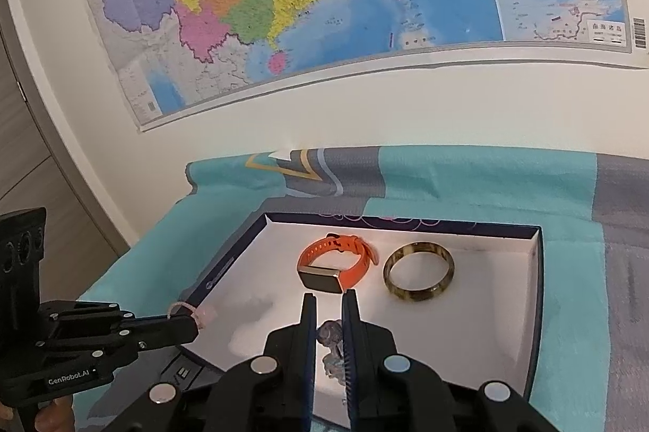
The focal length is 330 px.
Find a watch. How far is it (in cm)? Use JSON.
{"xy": [331, 280], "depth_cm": 27.4}
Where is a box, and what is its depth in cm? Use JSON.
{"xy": [476, 333], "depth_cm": 20.7}
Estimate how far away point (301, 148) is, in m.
0.465
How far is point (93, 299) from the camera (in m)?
0.411
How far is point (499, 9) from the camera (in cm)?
21.9
